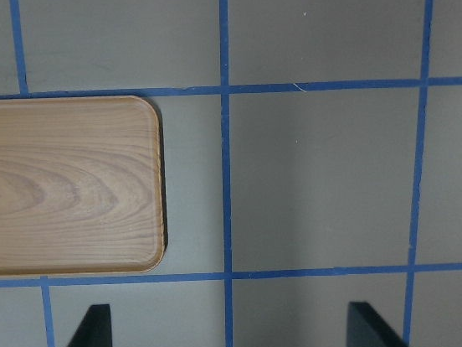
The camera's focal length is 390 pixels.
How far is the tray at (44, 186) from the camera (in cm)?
49.9
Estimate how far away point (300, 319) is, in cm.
52.5
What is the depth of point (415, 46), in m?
0.464
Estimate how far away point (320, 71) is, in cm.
46.8
